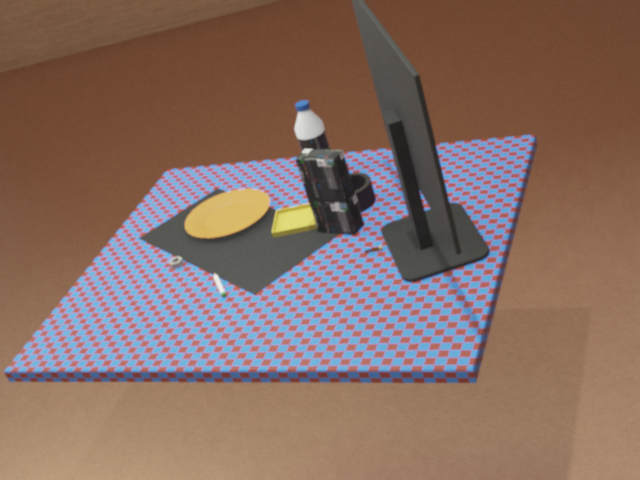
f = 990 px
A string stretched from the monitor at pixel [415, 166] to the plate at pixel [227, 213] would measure 59 cm.
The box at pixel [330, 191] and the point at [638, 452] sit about 89 cm from each other.
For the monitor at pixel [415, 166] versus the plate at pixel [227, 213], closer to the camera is the monitor.
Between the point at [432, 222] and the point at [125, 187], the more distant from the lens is the point at [125, 187].
